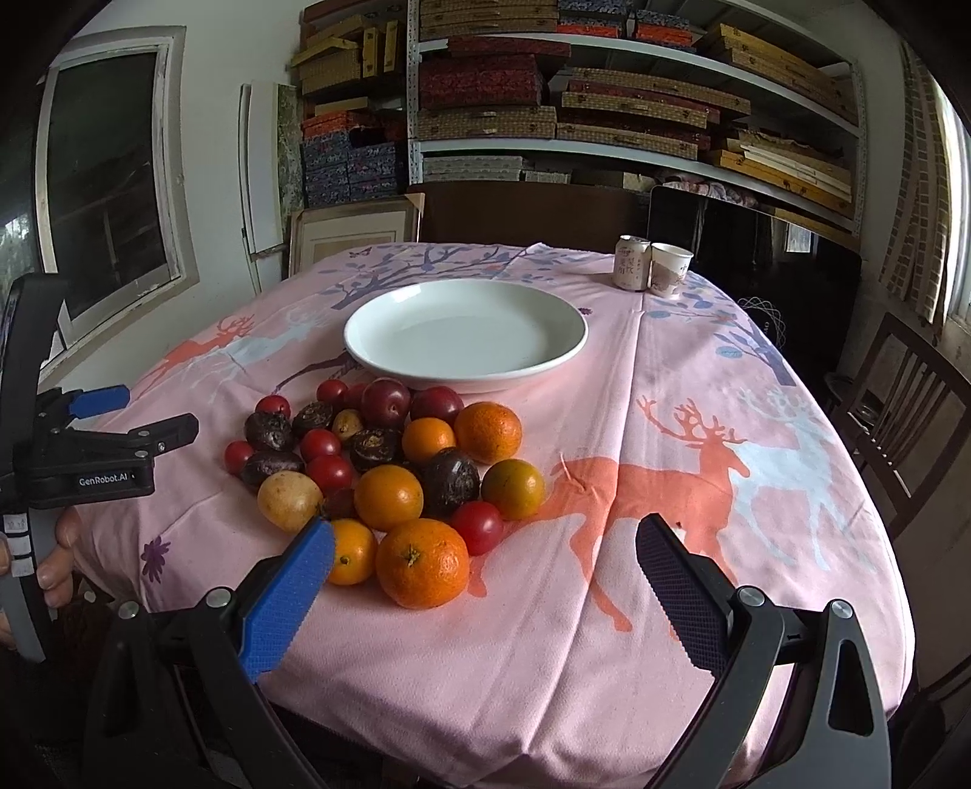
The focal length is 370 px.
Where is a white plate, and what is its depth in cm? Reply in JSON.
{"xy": [466, 335], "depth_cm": 41.9}
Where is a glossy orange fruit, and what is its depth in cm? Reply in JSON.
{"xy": [423, 557], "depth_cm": 15.5}
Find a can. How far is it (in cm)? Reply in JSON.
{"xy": [632, 256], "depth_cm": 55.3}
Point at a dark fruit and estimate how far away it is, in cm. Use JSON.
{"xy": [267, 431], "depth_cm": 24.7}
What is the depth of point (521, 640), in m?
0.152
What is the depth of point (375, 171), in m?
1.333
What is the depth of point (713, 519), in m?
0.211
